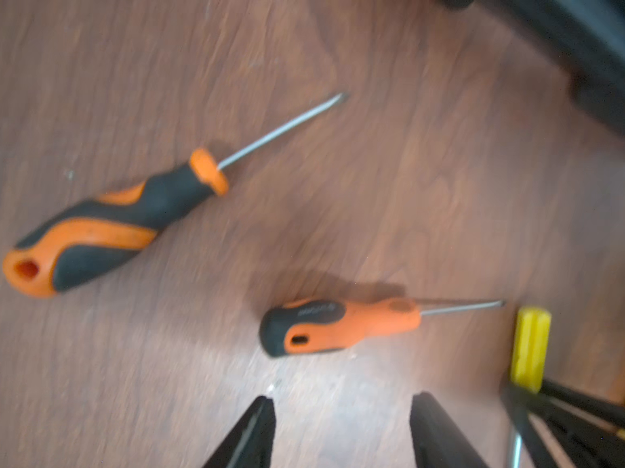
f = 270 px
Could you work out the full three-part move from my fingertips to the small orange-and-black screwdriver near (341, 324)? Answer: 0.002 metres left, 0.001 metres up and 0.037 metres forward to get there.
